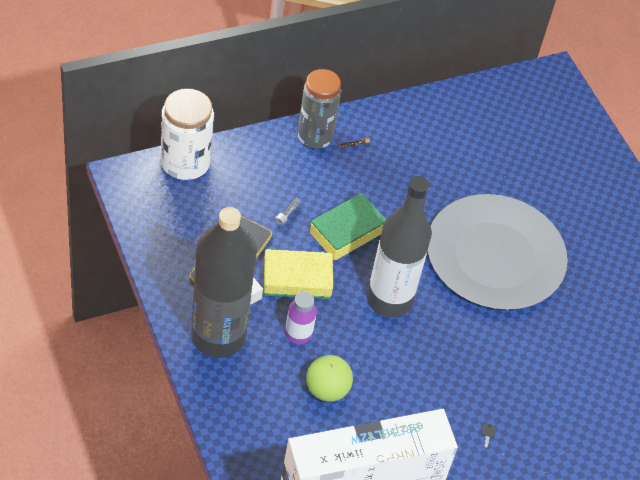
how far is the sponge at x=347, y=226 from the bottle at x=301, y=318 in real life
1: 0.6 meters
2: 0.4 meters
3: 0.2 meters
3: 0.2 meters
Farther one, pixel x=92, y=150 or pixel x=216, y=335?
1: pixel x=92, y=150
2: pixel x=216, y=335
1: pixel x=92, y=150
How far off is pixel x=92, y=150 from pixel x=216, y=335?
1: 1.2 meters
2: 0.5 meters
2: 0.5 meters
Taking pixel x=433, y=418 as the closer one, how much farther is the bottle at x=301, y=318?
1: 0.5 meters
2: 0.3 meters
2: 0.3 meters
